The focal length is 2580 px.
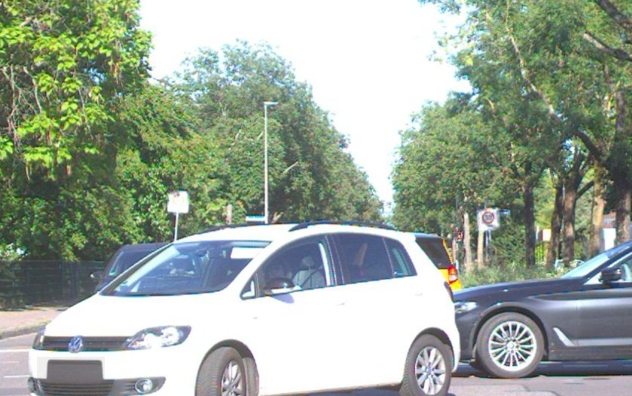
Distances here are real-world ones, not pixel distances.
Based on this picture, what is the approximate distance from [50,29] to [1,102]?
1.81 m

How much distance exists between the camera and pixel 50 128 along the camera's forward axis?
53.3 metres

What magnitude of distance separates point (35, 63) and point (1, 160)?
7.48 feet

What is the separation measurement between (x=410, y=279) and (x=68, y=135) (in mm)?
33116

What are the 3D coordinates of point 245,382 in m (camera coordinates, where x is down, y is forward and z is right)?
(1.43, 20.21, -0.55)

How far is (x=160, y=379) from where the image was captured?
2008 cm

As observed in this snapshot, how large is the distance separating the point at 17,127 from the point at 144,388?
3534 cm

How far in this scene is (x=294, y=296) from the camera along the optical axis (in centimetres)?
2076

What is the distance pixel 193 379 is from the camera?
20.0 meters

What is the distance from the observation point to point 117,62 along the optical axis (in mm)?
54979

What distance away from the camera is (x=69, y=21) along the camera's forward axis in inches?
2100

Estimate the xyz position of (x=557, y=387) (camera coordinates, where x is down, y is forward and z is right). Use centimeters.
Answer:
(178, 2438, 228)

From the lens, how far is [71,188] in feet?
212

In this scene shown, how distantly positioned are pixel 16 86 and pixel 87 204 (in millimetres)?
15628

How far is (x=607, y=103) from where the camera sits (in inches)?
2568

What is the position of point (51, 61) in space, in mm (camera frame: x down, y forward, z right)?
(-2849, 54839, -5568)

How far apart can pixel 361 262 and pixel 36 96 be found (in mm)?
36336

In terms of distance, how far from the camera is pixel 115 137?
183 ft
